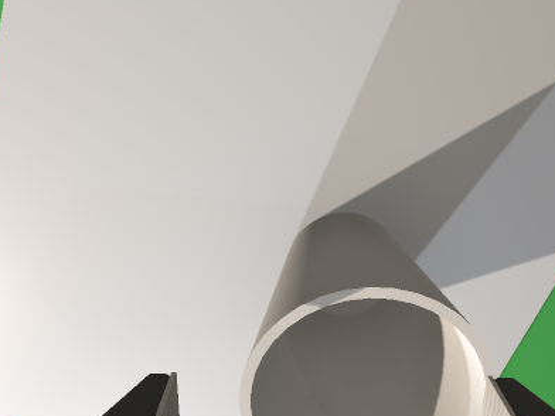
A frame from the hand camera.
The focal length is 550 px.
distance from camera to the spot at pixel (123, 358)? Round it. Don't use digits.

Twenty-five centimetres.

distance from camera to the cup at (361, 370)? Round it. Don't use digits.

Twenty centimetres.

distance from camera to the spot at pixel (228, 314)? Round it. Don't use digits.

Twenty-four centimetres.

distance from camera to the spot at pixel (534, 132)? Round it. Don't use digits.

Twenty-one centimetres.

